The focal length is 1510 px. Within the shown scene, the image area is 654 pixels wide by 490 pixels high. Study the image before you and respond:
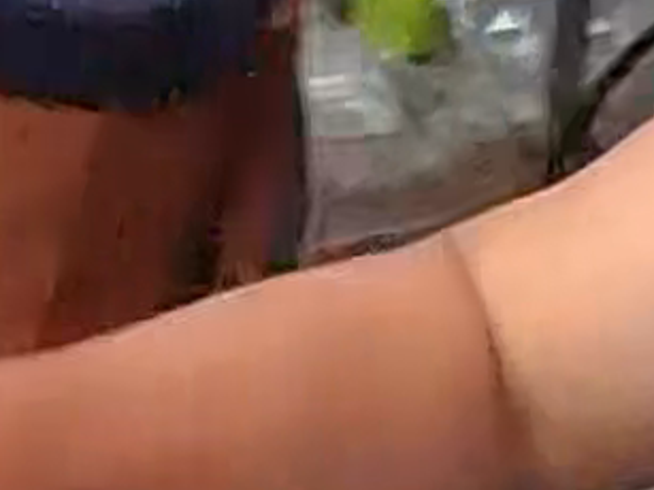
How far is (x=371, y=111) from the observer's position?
56.70 inches

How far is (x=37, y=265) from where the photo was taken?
1.567 feet

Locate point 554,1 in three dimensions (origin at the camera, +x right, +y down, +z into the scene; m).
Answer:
(0.217, -0.233, 1.438)

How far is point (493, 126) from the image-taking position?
146.6 cm

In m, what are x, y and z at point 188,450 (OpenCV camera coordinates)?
(-0.028, 0.042, 0.311)

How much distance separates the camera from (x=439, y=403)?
344 mm

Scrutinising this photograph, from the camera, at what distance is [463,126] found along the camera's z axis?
1.45 metres

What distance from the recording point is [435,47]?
1503 mm

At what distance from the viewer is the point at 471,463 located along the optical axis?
1.143 ft

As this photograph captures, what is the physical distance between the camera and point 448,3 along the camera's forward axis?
1.44 metres

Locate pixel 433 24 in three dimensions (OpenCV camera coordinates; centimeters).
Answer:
(10.7, -22.2, 151.7)

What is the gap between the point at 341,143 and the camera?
135.6 cm
